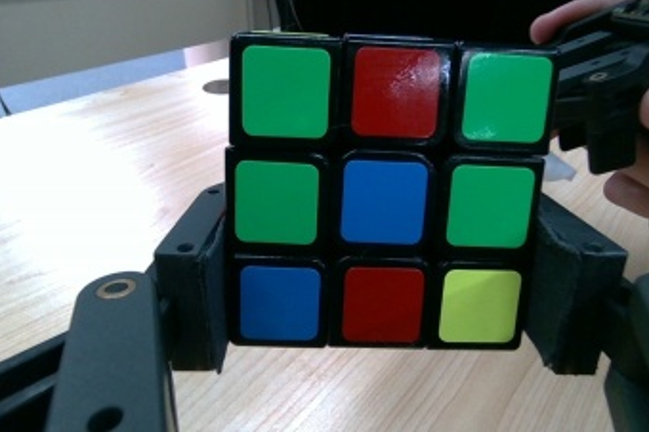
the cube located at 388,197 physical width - 0.06 m.
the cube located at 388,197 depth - 0.08 m.
